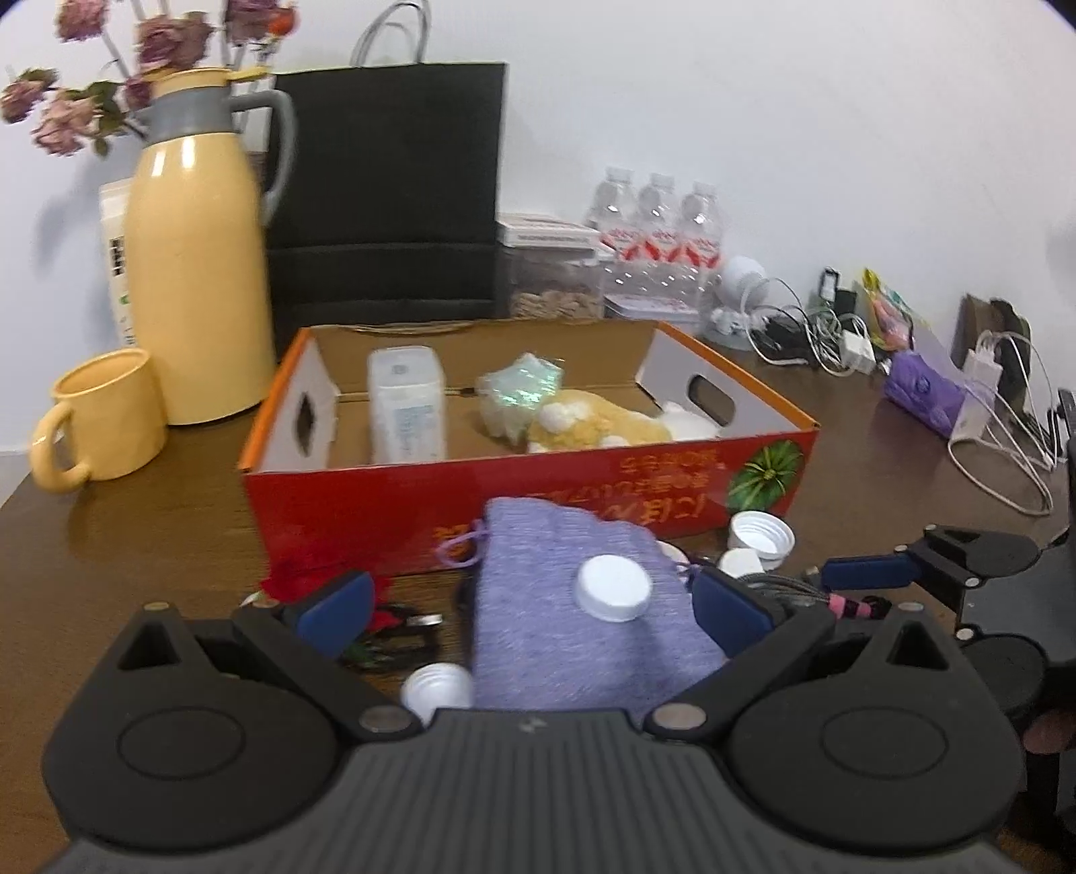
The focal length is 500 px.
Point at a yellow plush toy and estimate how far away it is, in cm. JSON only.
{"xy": [573, 420], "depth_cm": 30.5}
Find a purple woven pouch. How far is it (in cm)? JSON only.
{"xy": [543, 653], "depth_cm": 16.6}
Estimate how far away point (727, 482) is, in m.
0.28
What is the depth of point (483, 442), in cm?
38.4
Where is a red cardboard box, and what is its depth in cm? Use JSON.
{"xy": [330, 511], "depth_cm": 22.0}
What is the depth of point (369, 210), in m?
0.46
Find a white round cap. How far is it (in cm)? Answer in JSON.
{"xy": [614, 587], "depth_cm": 18.7}
